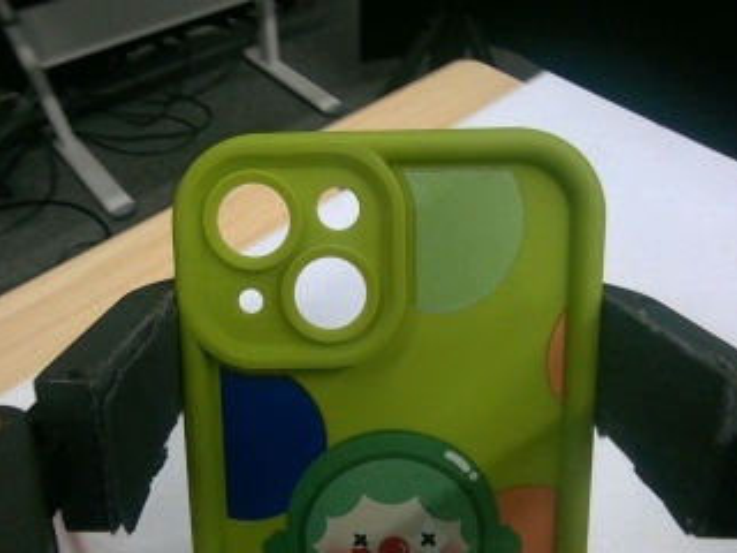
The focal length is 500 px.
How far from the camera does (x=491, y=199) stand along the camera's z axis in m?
0.079

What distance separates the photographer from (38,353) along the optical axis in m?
0.325

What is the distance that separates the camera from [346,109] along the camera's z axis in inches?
64.80

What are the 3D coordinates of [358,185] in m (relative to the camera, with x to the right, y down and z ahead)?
(-0.002, -0.014, 0.076)

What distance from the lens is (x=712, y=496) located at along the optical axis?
0.065 m

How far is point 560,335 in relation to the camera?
0.268 feet

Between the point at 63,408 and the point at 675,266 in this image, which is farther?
the point at 675,266

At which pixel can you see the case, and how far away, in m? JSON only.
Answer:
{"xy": [392, 369], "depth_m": 0.080}

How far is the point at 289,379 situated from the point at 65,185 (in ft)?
5.174

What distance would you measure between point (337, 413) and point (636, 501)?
25.6cm

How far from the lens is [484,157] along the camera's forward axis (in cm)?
7.7

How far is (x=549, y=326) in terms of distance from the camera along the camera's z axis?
0.267 ft

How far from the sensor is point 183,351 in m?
0.079

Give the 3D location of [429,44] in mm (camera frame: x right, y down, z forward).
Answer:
(182, -699, 1520)

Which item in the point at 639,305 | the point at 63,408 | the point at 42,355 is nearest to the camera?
the point at 63,408

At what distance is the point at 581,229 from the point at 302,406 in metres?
0.052

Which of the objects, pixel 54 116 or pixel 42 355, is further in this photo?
pixel 54 116

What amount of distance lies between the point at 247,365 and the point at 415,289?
29 mm
